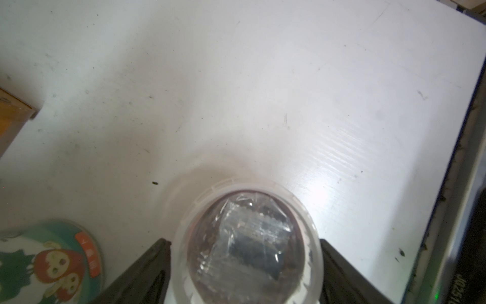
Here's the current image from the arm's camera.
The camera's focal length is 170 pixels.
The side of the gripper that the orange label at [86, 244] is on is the left.
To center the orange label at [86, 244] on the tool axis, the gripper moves 0.114m to the left and 0.024m down.
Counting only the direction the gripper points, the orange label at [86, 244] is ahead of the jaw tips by 0.020m.
